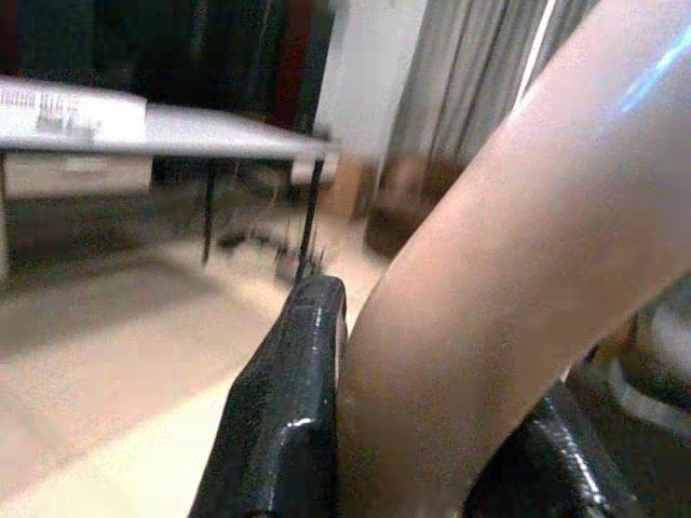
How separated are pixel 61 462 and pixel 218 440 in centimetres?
103.7

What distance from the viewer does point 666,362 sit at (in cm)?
95.4

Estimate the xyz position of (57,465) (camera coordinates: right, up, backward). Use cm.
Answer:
(-56.2, -41.0, -84.8)

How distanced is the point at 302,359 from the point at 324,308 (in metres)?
0.016

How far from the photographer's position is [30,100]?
3.172 ft

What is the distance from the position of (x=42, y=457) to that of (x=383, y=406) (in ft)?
3.507

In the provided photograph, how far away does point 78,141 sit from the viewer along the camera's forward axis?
80.9 centimetres

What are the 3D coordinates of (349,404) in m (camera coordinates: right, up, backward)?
(0.000, -0.021, -0.060)

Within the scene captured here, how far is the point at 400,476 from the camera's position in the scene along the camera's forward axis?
0.058 m

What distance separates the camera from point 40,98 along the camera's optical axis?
38.85 inches

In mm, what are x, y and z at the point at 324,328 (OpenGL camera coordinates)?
(-4, -12, -70)

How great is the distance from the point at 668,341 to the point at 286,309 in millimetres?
1135

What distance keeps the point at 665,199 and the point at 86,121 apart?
1121 mm

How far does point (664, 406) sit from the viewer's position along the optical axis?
939mm

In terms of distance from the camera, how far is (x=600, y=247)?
0.185 ft

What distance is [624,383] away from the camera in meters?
0.996

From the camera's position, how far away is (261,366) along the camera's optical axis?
0.063 metres

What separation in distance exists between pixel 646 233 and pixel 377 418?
4.2cm
